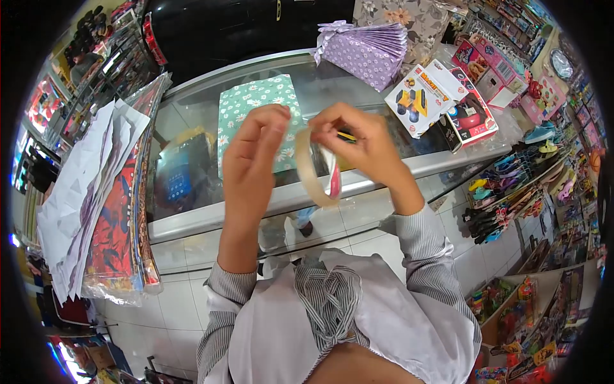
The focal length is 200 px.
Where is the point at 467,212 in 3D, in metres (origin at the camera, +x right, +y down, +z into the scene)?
(1.164, 0.104, 1.125)

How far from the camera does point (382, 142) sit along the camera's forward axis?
0.190 meters

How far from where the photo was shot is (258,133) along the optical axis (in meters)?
0.160

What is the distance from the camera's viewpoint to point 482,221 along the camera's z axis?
3.357ft

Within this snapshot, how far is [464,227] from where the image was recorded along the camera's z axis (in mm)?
1332

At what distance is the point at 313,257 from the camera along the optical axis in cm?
50.7

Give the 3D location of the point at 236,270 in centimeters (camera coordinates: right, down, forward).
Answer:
(-10.2, 9.8, 23.9)

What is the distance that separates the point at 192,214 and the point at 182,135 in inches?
14.96

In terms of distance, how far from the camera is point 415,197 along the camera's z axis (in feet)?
0.787

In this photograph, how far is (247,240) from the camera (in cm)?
21.1

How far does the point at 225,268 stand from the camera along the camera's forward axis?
0.234 metres

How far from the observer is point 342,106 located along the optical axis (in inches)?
6.97

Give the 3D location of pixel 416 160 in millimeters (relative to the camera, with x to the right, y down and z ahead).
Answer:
(173, -62, 288)
